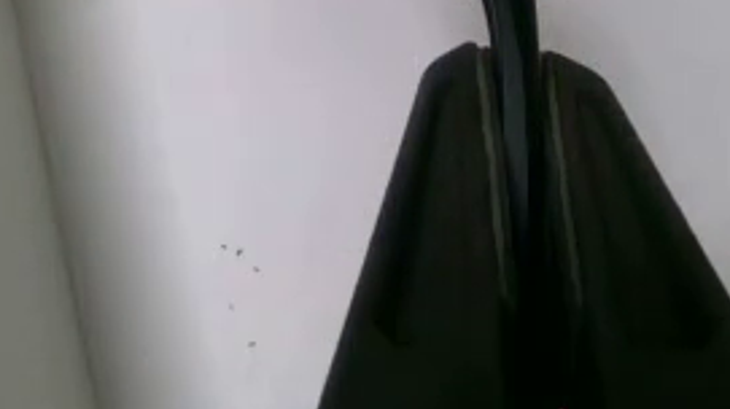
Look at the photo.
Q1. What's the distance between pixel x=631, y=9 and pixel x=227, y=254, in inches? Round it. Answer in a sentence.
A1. Pixel x=227, y=254 lies at a distance from pixel x=631, y=9 of about 5 inches.

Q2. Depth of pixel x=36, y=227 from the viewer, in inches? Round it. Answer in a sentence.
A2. Seen from the camera, pixel x=36, y=227 lies at a depth of 10 inches.

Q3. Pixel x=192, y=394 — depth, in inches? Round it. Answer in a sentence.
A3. The distance between the lens and pixel x=192, y=394 is 10 inches.

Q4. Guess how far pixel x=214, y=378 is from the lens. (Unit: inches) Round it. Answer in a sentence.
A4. Pixel x=214, y=378 is at a depth of 10 inches.

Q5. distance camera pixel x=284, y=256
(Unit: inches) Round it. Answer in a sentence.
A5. Pixel x=284, y=256 is at a depth of 10 inches.

